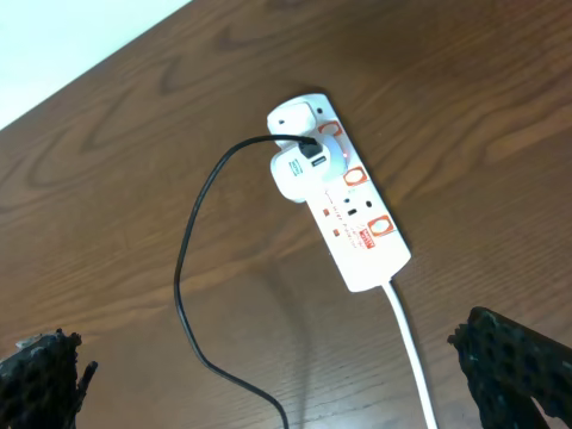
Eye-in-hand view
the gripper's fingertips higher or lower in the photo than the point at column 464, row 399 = Higher.
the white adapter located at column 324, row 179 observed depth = 0.356 m.
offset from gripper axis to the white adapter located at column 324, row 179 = 0.063 m right, 0.049 m down.
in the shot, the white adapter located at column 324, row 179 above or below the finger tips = Above.
